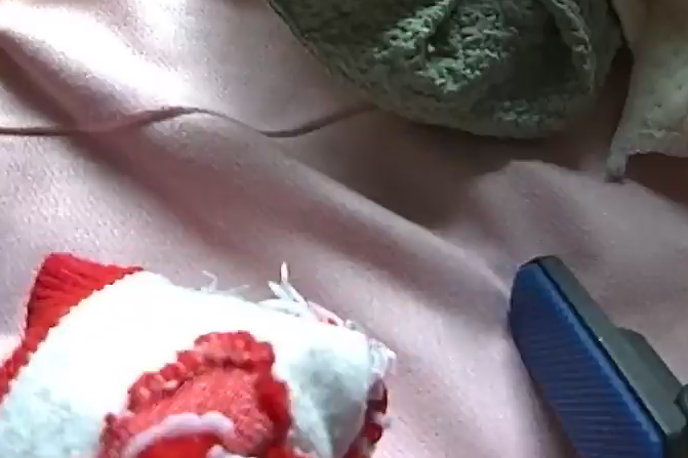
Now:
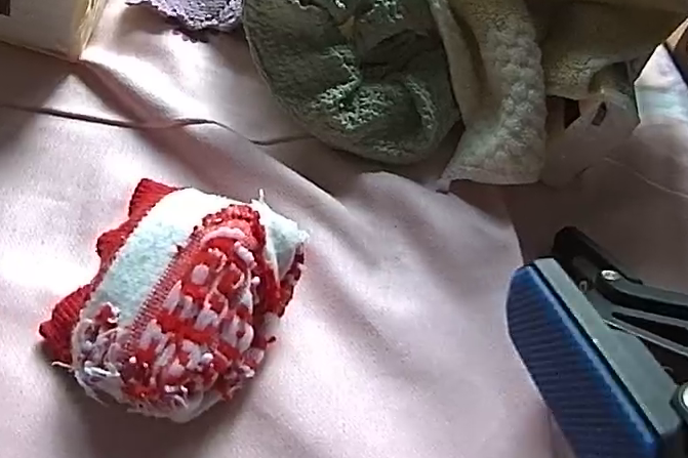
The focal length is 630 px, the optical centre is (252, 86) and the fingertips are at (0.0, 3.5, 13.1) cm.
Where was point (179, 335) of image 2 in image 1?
out of view
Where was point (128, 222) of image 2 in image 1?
[18, 354]
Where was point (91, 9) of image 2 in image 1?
out of view
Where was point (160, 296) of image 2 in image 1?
out of view
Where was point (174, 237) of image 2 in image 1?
[69, 437]
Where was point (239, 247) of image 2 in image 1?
[222, 456]
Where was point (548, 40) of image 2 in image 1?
out of view
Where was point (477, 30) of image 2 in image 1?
out of view
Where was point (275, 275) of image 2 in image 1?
out of view
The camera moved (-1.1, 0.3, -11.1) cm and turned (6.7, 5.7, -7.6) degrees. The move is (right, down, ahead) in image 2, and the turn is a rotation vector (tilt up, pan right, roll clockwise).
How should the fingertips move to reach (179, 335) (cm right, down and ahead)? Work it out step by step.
Same point in image 1: out of view, so can't triangulate
Depth ≈ 14.6 cm
Right of the camera ≈ -1.8 cm
Down from the camera ≈ 6.1 cm
From the fingertips = (right, down, depth) - fingertips = (-1.8, 6.1, 14.6) - (0.0, 3.5, 13.1) = (-1.8, 2.6, 1.5) cm
Is that point where the fingertips would close? no
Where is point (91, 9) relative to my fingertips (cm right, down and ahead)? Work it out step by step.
Same point in image 1: out of view, so can't triangulate
Depth ≈ 24.3 cm
Right of the camera ≈ -6.4 cm
Down from the camera ≈ -3.1 cm
From the fingertips = (right, down, depth) - fingertips = (-6.4, -3.1, 24.3) - (0.0, 3.5, 13.1) = (-6.4, -6.6, 11.2) cm
Is that point where the fingertips would close? no
